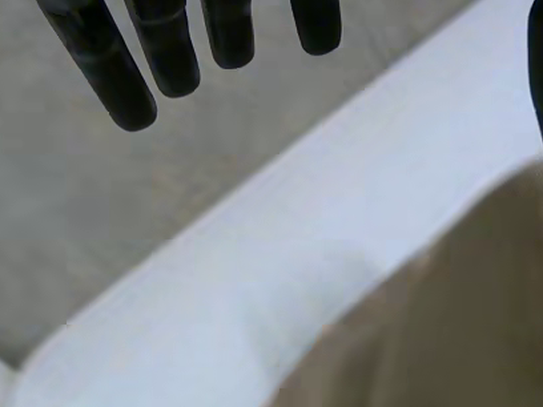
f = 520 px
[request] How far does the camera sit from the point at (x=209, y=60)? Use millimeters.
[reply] Roughly 569 millimetres.
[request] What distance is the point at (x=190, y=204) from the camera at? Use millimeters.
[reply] Looks like 615 millimetres.
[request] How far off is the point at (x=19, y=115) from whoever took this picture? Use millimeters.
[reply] The camera is 541 millimetres from the point at (x=19, y=115).
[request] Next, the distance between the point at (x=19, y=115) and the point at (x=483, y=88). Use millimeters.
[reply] My estimate is 443 millimetres.
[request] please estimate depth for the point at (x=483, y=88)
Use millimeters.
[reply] It's 443 millimetres away.
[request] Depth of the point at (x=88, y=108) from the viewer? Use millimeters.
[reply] The point at (x=88, y=108) sits about 555 millimetres away.
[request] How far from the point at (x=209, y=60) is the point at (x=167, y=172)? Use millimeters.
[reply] My estimate is 131 millimetres.
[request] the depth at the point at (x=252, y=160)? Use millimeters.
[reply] Maybe 617 millimetres.
